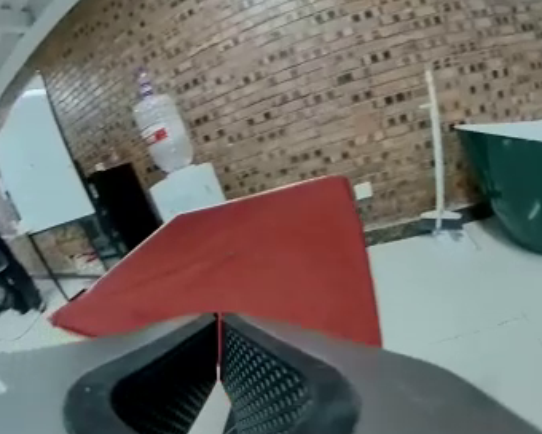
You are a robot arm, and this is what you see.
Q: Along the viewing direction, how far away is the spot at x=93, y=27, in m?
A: 1.180 meters.
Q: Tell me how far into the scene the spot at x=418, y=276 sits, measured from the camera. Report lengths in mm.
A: 1231 millimeters.
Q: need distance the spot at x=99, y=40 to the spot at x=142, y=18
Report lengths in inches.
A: 16.8 inches.
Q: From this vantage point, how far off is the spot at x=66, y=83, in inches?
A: 54.8 inches.
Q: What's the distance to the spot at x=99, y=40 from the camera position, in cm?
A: 122.6 centimeters.
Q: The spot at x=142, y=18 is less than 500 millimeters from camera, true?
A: No.
